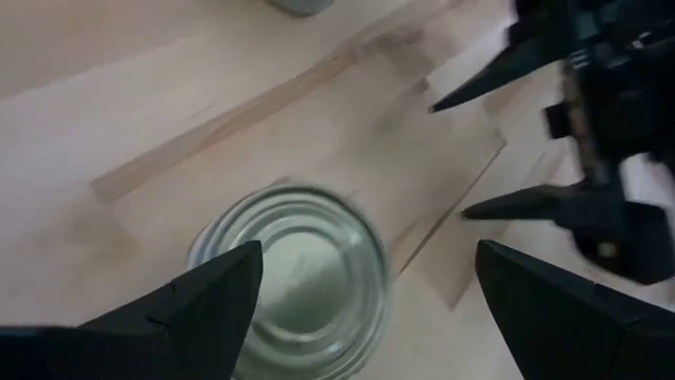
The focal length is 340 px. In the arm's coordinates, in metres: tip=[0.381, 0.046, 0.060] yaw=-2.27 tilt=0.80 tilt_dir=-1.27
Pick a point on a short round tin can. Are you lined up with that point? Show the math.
Short round tin can: at (324, 299)
Where the gripper would land if it went straight down: (325, 262)
Error right in the picture ≈ -0.001 m
Error up in the picture ≈ -0.014 m
Picture right, in the arm's axes = (cos(yaw), sin(yaw)) = (cos(-2.27), sin(-2.27)) = (-0.644, -0.765)
Picture up, in the arm's axes = (-sin(yaw), cos(yaw)) = (0.765, -0.644)
Move = error right × picture right + error up × picture up = -0.001 × (-0.644, -0.765) + (-0.014) × (0.765, -0.644) = (-0.010, 0.010) m
Goal = tip + move = (0.381, 0.046) + (-0.010, 0.010) = (0.371, 0.056) m
Length of the move = √((-0.010)² + 0.010²) = 0.014 m
Lined up (within 0.02 m)? 0.014 < 0.02, so yes
